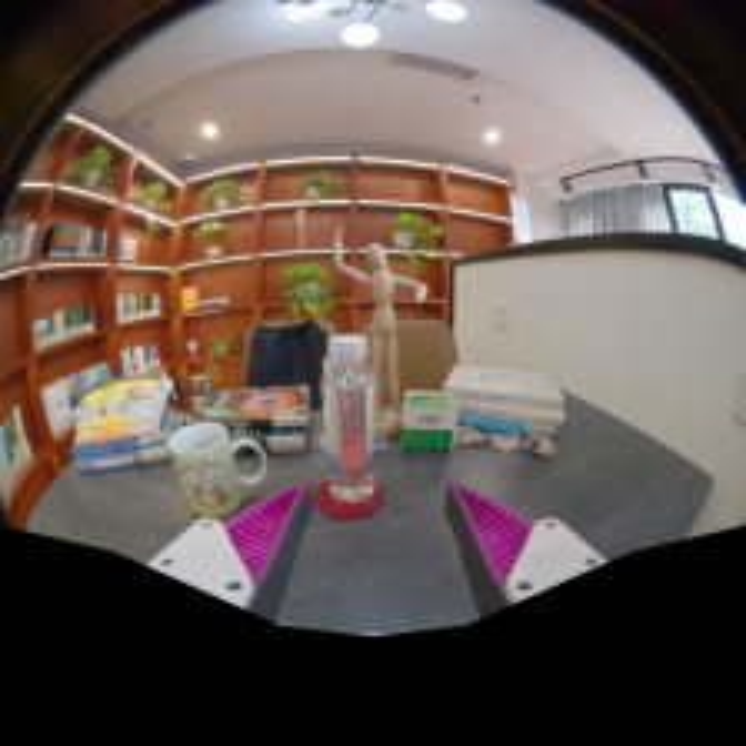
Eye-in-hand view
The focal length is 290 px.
Find the true width of the white bottle.
4.9 centimeters.
closest to cam between the green-white box and the white bottle?
The white bottle.
Range to the cream mug?
25.6 centimeters.
